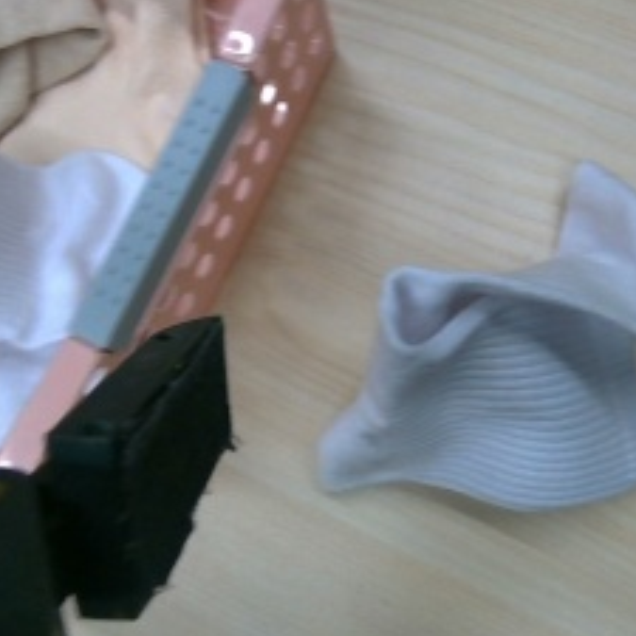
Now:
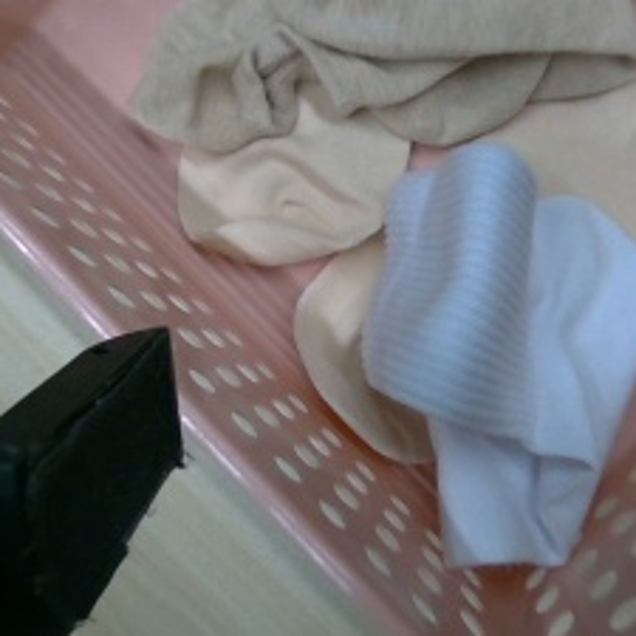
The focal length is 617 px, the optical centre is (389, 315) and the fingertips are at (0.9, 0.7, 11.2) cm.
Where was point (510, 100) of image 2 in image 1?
[12, 93]
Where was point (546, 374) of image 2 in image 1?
[47, 287]
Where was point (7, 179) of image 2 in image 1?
out of view
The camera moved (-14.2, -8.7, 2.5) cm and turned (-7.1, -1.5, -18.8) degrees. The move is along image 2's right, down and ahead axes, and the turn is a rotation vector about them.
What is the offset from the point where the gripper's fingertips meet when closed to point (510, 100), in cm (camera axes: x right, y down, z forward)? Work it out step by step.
In image 1: (12, 93)
Lens distortion: small
Corrected for the turn = (12, 93) rotated by (7.1, 1.5, 18.8) degrees = (118, -109)
Shift in x = 118 - 510 = -392 px
Pixels from centre = 118 - 389 = -271 px
Depth = (focal length × move right - pixels from centre × move ahead) / shift = (617 × (-14.2) - (-271) × 2.5) / (-392) = (-8761.4 - (-677.5)) / (-392) = -8083.9 / (-392) = 20.6 cm
Right of the camera = (x - centre x) × depth / focal length = (510 - 389) × 20.6 / 617 = 4.0 cm
Down from the camera = (y - centre y) × depth / focal length = (100 - 315) × 20.6 / 617 = -7.2 cm
Offset = (right, down, depth) - fingertips = (4.0, -7.2, 20.6) - (0.9, 0.7, 11.2) = (3.1, -7.9, 9.4) cm
If I closed now, would that point be between the fingertips? no
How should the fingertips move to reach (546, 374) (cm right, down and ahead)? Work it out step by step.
In image 1: (47, 287)
Lens distortion: small
Corrected for the turn = (47, 287) rotated by (7.1, 1.5, 18.8) degrees = (99, 104)
Shift in x = 99 - 546 = -447 px
Pixels from centre = 99 - 389 = -290 px
Depth = (focal length × move right - pixels from centre × move ahead) / shift = (617 × (-14.2) - (-290) × 2.5) / (-447) = (-8761.4 - (-725)) / (-447) = -8036.4 / (-447) = 18.0 cm
Right of the camera = (x - centre x) × depth / focal length = (546 - 389) × 18.0 / 617 = 4.6 cm
Down from the camera = (y - centre y) × depth / focal length = (374 - 315) × 18.0 / 617 = 1.7 cm
Offset = (right, down, depth) - fingertips = (4.6, 1.7, 18.0) - (0.9, 0.7, 11.2) = (3.7, 1.0, 6.8) cm
If I closed now, would that point be between the fingertips? no
